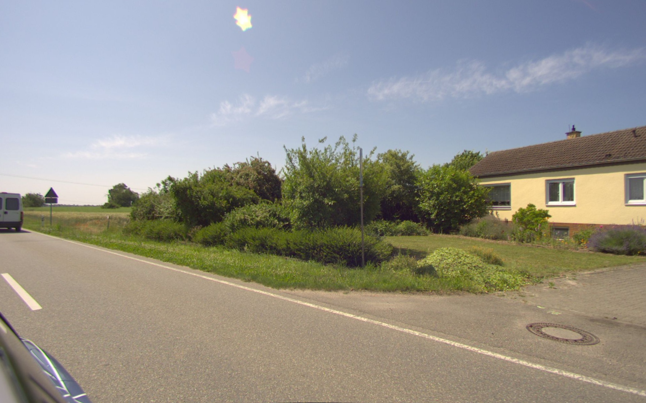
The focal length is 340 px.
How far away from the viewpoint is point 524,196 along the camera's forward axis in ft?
63.5

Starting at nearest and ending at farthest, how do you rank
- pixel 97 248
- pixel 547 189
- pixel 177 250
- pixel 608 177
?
pixel 177 250 → pixel 97 248 → pixel 608 177 → pixel 547 189

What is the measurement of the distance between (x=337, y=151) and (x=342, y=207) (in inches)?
79.3

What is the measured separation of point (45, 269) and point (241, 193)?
8.33 m

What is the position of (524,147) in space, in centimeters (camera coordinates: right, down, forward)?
(1394, -350, 2272)

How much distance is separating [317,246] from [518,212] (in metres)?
16.2

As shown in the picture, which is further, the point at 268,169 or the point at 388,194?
the point at 268,169

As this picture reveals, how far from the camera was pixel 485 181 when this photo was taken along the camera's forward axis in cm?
2167

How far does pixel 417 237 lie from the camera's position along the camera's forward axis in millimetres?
17529

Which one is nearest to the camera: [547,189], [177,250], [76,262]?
[76,262]

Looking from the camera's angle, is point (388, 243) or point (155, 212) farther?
point (155, 212)

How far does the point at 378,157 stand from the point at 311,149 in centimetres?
208

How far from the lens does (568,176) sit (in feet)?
56.7

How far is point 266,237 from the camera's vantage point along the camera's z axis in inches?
395

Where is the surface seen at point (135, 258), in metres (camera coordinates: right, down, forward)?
(-5.68, 1.75, 10.43)

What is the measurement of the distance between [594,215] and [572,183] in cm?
201

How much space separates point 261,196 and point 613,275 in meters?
13.6

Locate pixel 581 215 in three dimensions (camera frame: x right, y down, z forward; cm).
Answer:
(1309, 71, 1669)

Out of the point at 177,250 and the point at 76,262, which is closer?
the point at 76,262

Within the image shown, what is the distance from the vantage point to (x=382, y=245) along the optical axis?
26.7 feet

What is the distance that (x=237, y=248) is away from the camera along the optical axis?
10.8m

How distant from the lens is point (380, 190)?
35.7ft

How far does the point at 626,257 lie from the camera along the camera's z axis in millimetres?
10235
